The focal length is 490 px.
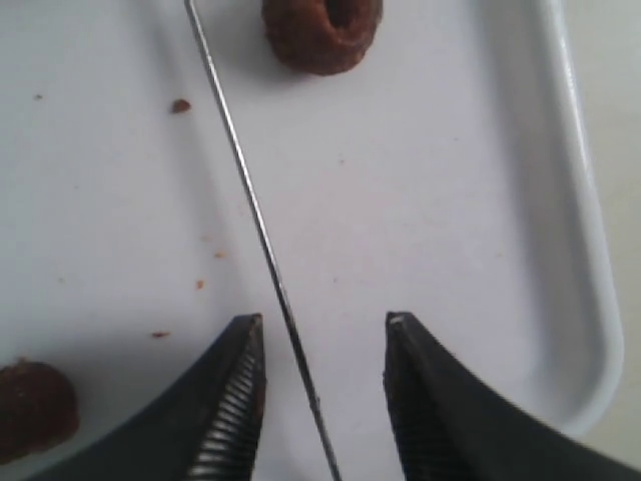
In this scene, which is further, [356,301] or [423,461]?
[356,301]

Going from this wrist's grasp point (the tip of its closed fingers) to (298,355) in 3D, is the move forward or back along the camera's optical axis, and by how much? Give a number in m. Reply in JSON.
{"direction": "forward", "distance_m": 0.024}

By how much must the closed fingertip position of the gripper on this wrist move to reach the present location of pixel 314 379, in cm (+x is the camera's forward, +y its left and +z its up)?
(2.6, 0.3, -1.6)

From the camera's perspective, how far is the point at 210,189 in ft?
0.439

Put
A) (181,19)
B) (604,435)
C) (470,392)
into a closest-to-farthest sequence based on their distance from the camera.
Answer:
(470,392) < (181,19) < (604,435)

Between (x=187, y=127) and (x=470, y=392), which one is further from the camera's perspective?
(x=187, y=127)

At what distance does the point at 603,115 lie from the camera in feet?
0.475

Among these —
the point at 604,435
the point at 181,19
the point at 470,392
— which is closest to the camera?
the point at 470,392

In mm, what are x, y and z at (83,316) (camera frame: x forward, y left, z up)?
(135, 64, -27)

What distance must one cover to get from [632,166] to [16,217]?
6.83 inches

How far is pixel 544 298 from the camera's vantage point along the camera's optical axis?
0.490 ft

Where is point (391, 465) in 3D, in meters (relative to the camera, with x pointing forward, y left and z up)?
(0.152, -0.022, -0.075)

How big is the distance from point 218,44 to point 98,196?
51 millimetres

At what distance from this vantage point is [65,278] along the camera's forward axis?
5.25 inches

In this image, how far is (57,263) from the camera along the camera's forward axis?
0.133 m

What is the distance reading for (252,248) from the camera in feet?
0.451

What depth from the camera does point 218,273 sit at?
0.451ft

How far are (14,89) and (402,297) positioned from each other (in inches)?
4.60

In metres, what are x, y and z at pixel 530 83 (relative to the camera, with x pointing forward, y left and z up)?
(0.137, -0.058, 0.037)

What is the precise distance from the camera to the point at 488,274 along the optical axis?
147 millimetres

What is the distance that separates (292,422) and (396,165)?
3.20 inches

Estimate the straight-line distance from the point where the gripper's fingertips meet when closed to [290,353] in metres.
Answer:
0.027

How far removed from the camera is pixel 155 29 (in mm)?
127

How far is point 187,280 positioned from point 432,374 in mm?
76

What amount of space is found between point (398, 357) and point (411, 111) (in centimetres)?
6.8

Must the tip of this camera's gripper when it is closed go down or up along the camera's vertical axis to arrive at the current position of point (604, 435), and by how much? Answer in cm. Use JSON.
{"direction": "down", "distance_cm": 3.8}
